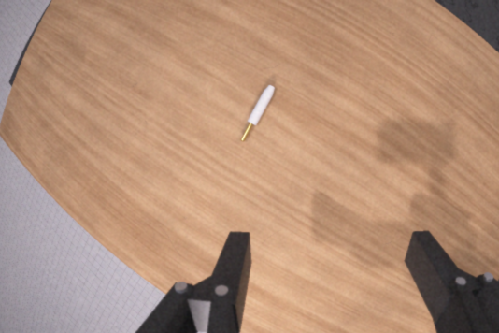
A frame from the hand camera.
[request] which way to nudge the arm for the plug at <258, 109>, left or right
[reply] Left
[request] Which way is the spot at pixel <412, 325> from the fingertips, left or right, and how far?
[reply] Right: 5 inches
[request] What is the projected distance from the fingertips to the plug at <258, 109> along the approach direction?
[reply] Approximately 5 inches
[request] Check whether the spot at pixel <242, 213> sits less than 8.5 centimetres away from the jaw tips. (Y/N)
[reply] N
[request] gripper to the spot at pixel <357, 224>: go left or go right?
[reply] Right
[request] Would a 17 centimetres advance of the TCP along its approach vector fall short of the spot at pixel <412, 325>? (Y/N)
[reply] N
